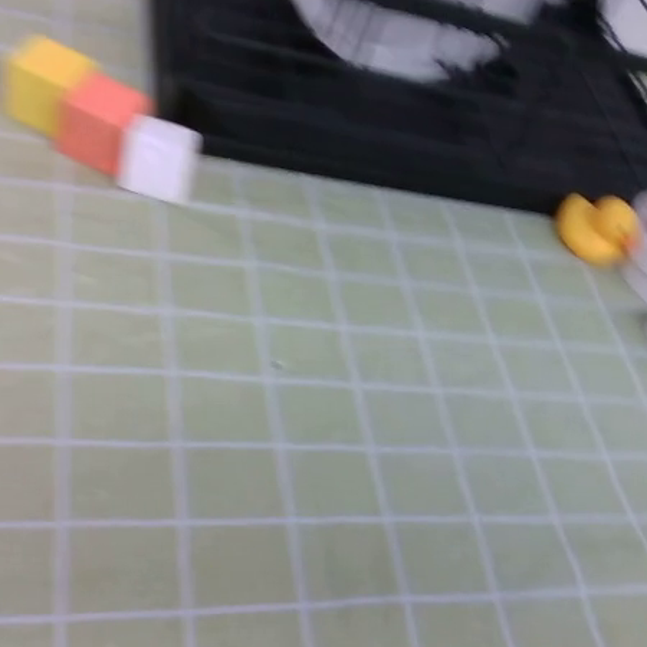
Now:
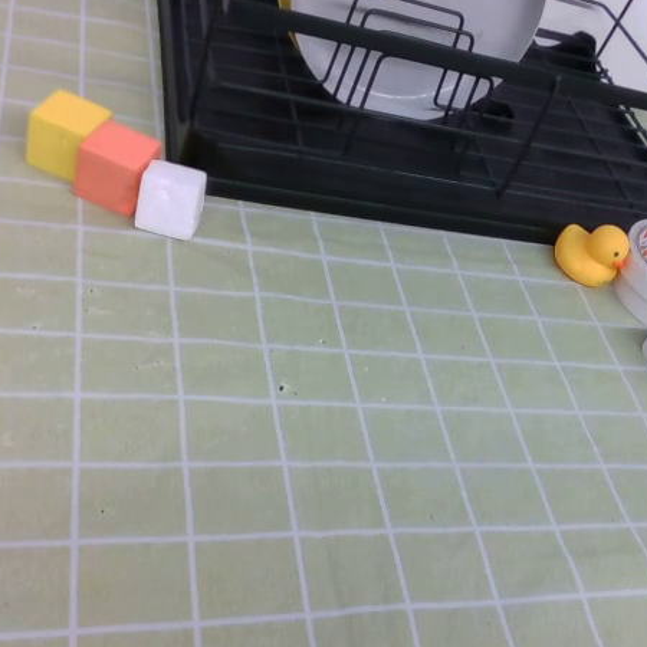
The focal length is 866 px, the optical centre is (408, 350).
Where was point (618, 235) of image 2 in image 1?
[623, 208]
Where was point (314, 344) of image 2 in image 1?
[310, 318]
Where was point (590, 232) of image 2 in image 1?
[593, 203]
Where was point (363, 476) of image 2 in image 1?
[359, 461]
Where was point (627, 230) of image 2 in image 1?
[632, 204]
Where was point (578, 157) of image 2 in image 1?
[586, 126]
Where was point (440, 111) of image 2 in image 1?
[441, 69]
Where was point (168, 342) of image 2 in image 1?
[157, 314]
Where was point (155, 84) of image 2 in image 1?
[146, 32]
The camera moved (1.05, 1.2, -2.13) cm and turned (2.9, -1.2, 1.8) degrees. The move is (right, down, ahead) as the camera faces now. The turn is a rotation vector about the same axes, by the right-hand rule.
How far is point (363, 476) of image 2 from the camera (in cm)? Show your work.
In image 1: (359, 461)
Lens distortion: small
With the camera's turn undone = (359, 461) rotated by (-2.9, 1.2, -1.8) degrees = (381, 507)
Disparity in y = 507 - 476 = 31 px
Pixels from centre = 507 - 350 = 157 px
Depth = (focal length * move down - pixels from centre * move ahead) / disparity = (866 * 1.2 - 157 * (-2.13)) / 31 = (1039.2 - (-334.41)) / 31 = 1373.61 / 31 = 44.3 cm
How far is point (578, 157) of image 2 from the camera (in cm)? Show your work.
In image 1: (586, 126)
Lens distortion: small
With the camera's turn undone = (586, 126) rotated by (-2.9, 1.2, -1.8) degrees = (596, 166)
Disparity in x = 596 - 578 = 18 px
Pixels from centre = 596 - 408 = 188 px
Depth = (focal length * move right - pixels from centre * move ahead) / disparity = (866 * 1.05 - 188 * (-2.13)) / 18 = (909.3 - (-400.44)) / 18 = 1309.74 / 18 = 72.8 cm
